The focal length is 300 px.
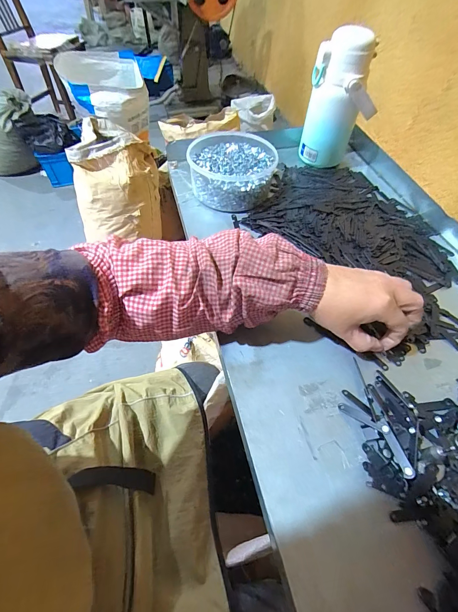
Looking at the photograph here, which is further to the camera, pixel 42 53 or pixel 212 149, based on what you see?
pixel 42 53

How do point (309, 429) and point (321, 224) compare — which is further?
point (321, 224)

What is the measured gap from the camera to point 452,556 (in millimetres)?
241

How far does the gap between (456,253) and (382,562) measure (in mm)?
427

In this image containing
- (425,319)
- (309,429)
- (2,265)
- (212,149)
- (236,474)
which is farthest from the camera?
(236,474)

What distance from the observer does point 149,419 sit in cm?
53.7

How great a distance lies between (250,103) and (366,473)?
92.03 inches

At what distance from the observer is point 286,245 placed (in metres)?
0.32

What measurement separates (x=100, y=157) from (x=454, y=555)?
1.27 metres

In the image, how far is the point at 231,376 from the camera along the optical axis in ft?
1.10

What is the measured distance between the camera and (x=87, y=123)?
112.0cm

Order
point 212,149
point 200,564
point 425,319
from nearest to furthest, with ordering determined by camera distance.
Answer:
point 425,319 < point 200,564 < point 212,149

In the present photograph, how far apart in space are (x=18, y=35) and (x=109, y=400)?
262.3 centimetres

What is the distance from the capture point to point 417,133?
1360 mm

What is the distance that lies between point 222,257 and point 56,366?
1.16 meters

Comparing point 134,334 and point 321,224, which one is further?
point 321,224

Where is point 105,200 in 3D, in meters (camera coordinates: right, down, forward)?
(-0.453, -0.388, 1.087)

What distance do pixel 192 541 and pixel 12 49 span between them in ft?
9.09

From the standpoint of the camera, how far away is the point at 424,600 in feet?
0.77

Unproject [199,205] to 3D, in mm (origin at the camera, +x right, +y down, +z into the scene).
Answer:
(-52, -177, 521)

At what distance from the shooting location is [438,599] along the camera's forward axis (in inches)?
9.12

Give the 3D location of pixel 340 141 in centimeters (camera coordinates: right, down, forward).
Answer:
(21.4, -31.6, 57.0)

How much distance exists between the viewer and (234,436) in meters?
1.00
